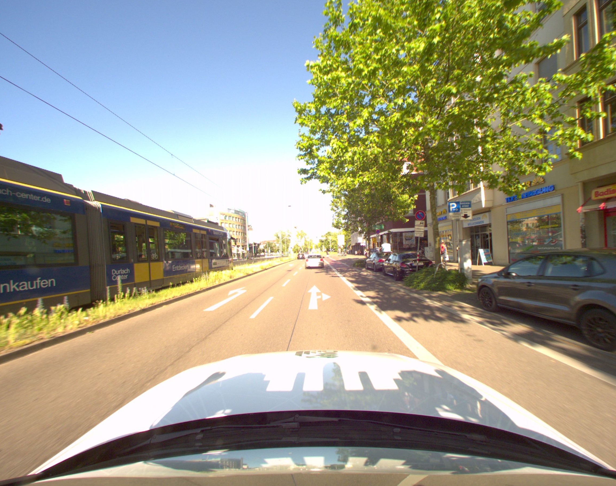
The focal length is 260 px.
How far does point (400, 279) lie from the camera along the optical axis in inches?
527

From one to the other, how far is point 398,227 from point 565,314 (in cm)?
3562

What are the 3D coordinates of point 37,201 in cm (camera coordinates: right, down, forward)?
(-572, -85, 566)

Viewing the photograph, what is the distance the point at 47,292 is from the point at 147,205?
4.79 metres

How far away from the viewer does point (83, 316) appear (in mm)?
5561

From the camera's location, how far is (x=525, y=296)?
501cm

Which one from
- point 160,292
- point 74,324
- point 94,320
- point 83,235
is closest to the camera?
point 74,324

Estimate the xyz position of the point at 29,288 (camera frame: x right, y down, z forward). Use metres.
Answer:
(-5.67, 0.92, 5.40)

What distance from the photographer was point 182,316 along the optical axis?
628cm

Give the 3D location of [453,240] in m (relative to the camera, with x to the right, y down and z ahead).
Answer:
(11.99, -0.20, 21.27)

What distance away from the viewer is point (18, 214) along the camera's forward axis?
7286 mm

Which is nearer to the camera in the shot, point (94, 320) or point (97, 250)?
point (94, 320)

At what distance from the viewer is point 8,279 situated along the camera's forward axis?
16.4 feet

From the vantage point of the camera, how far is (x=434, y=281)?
9706 mm

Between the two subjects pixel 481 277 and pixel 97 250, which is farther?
pixel 97 250

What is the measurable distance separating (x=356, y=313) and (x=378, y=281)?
7232 millimetres

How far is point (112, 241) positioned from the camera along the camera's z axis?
303 inches

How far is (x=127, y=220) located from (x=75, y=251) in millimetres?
2098

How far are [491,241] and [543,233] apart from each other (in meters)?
5.62

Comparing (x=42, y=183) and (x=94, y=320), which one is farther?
(x=42, y=183)

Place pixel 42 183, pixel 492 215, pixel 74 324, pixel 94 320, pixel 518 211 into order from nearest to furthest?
pixel 74 324 → pixel 94 320 → pixel 42 183 → pixel 518 211 → pixel 492 215

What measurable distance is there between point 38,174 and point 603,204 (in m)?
18.2

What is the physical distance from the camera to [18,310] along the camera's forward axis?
202 inches
